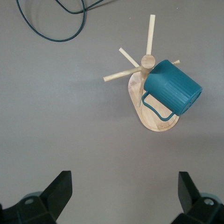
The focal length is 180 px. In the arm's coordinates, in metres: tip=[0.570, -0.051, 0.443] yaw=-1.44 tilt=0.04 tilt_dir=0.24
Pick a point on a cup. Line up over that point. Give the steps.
Cup: at (174, 91)
Spot straight below the gripper: (134, 126)
Error right in the picture ≈ 0.084 m
Error up in the picture ≈ 0.095 m
Picture right, in the arm's axes = (cos(yaw), sin(yaw)) = (cos(-1.44), sin(-1.44)) = (0.130, -0.991)
Picture up, in the arm's axes = (-sin(yaw), cos(yaw)) = (0.991, 0.130)
Move = error right × picture right + error up × picture up = 0.084 × (0.130, -0.991) + 0.095 × (0.991, 0.130) = (0.105, -0.071) m
Target = tip + move = (0.570, -0.051) + (0.105, -0.071) = (0.675, -0.122) m
Length of the move = √(0.105² + (-0.071)²) = 0.127 m
Lined up to begin with (within 0.02 m)? 0.127 ≥ 0.02, so no
